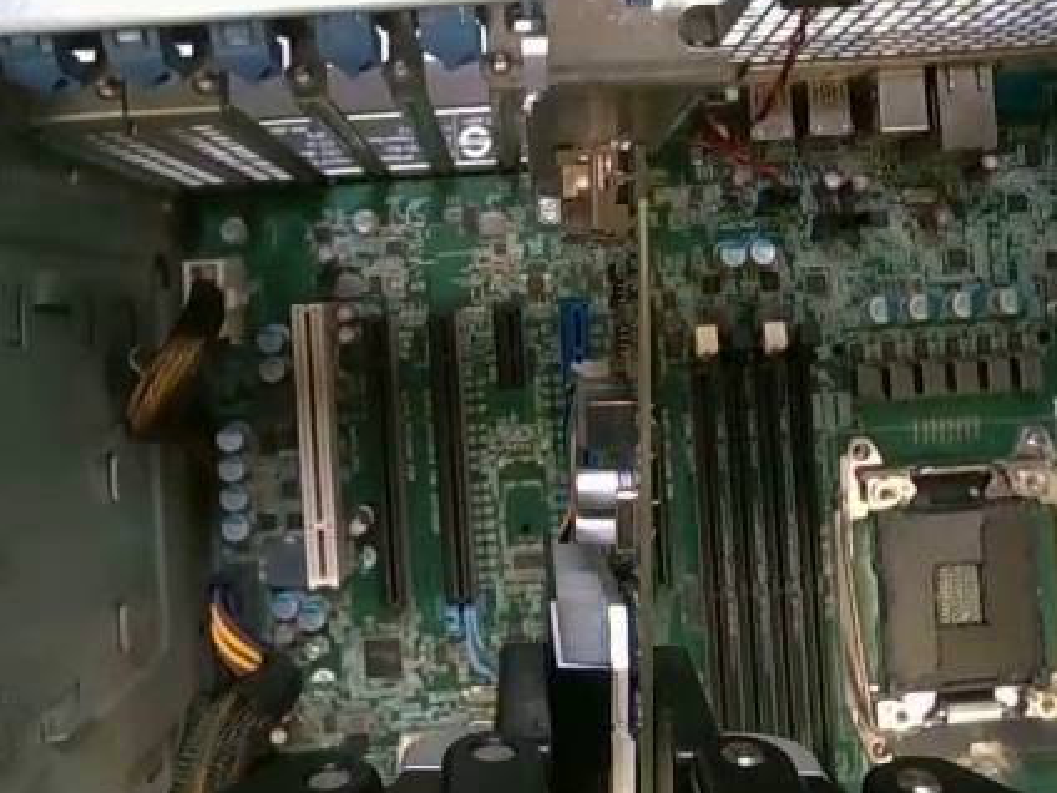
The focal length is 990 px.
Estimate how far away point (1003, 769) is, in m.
0.305
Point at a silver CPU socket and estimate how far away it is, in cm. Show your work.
Location: (963, 584)
Edge pixels: (951, 464), (969, 725)
Size in the image = sqrt((969 - 951)^2 + (725 - 464)^2) = 262 px
Real size: about 8.1 cm
Distance from the camera = focal length * real size / size in the image = 990 * 8.1 / 262 = 30.6 cm
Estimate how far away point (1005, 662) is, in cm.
30.7
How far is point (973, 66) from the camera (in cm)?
28.4
